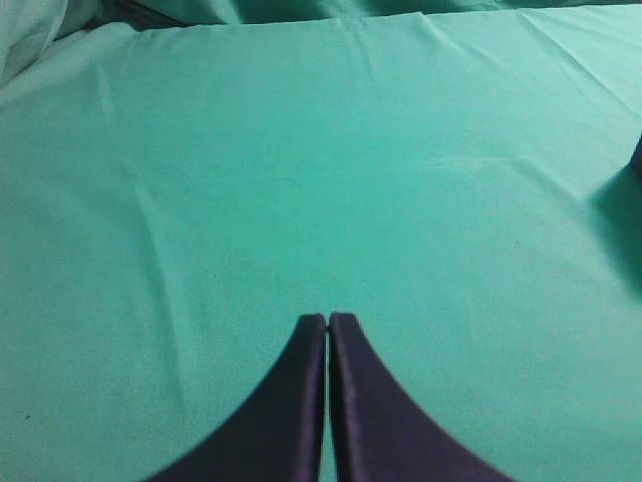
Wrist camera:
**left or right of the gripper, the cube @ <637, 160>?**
Right

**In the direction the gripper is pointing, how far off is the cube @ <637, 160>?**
About 25.9 cm

